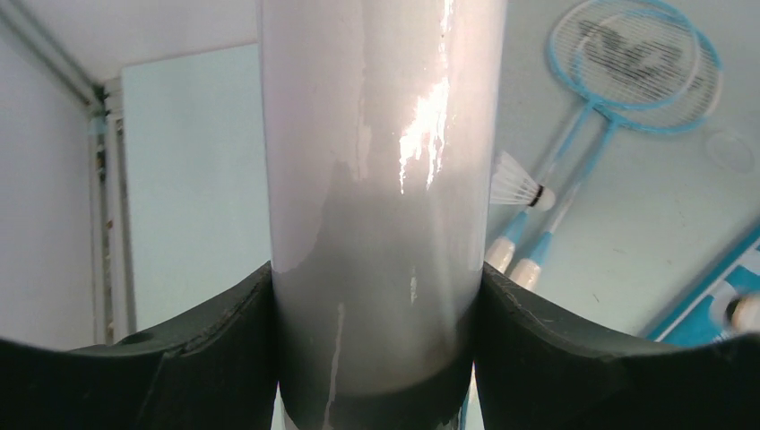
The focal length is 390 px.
Moving the tube over to the white shuttlecock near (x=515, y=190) requires a horizontal shift in the frame to the right.
toward the white shuttlecock, the camera-relative depth direction for the tube: farther
